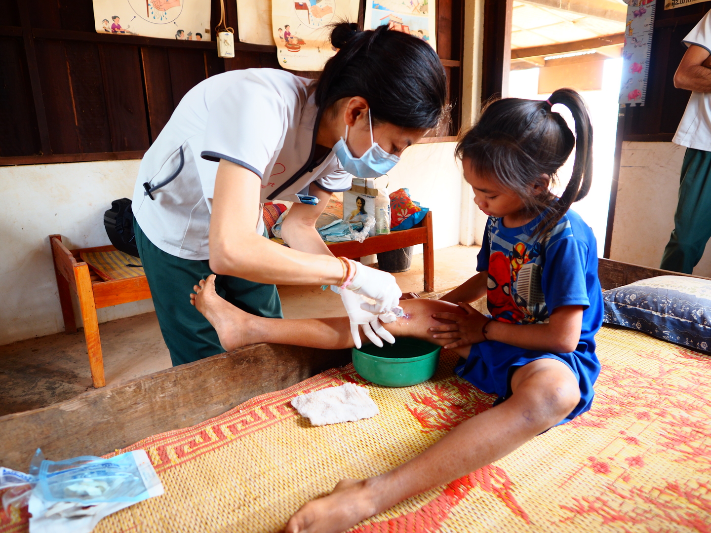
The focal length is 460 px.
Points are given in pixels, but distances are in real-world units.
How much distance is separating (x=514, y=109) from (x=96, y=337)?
77.8 inches

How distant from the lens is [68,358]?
2.48 metres

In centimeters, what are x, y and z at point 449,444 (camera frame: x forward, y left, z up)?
(100, -20, -39)

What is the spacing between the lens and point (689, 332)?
1654 millimetres

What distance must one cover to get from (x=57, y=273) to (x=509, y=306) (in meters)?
2.63

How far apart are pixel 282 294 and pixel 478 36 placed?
3055 millimetres

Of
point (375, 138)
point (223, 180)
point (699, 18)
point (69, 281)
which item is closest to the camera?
point (223, 180)

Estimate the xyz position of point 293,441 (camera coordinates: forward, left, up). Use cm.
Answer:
(117, 16, -45)

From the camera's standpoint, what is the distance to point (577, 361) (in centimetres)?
122

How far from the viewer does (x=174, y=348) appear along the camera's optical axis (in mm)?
1411

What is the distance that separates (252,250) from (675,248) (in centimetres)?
276

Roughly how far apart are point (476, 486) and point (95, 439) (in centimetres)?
89

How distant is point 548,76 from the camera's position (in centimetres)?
770

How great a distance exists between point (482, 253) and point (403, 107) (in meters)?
0.68

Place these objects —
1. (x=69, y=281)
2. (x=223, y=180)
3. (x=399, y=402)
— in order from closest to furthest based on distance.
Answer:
1. (x=223, y=180)
2. (x=399, y=402)
3. (x=69, y=281)

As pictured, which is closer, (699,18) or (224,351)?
(224,351)

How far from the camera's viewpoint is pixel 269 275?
1.01 metres

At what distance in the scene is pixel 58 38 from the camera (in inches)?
101

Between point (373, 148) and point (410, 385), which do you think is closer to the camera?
point (373, 148)

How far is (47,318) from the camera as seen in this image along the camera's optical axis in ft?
9.12

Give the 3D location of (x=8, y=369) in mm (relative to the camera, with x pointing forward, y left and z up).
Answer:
(2346, 1770, -527)

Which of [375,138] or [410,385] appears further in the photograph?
[410,385]

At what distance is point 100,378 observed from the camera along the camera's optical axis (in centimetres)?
213
